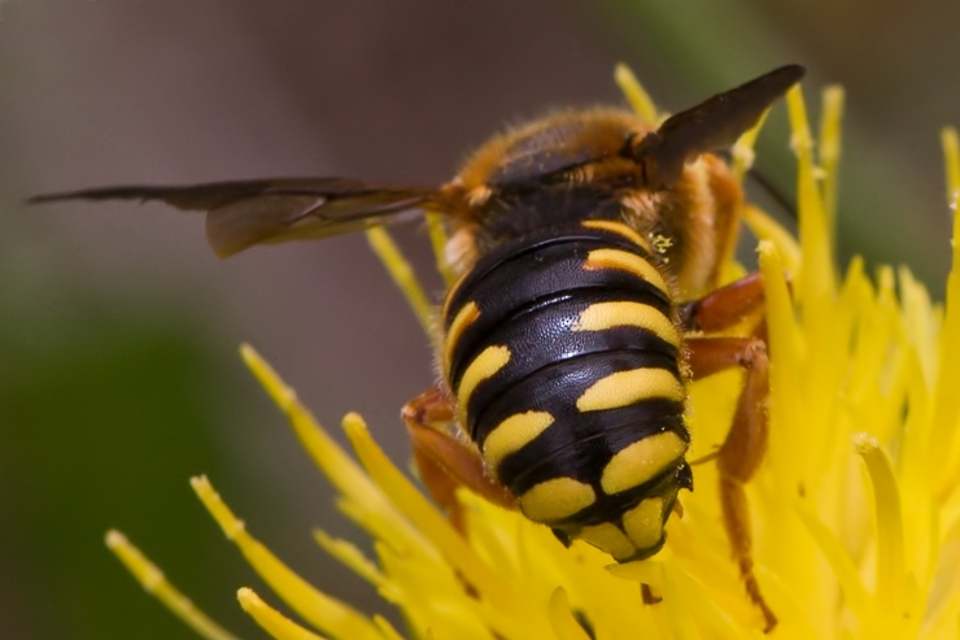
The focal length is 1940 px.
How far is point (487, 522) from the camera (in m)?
0.045
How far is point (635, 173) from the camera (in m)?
0.040
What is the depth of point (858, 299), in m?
0.045
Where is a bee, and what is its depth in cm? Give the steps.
Position in the image: (562, 309)
Endpoints: (43, 195), (764, 429)
Apparent span = sqrt((764 - 43)^2 + (429 - 195)^2) = 758 px
Actual span ≈ 1.4 cm
Distance = focal length * actual span / apparent span = 1940 * 1.4 / 758 = 3.6 cm
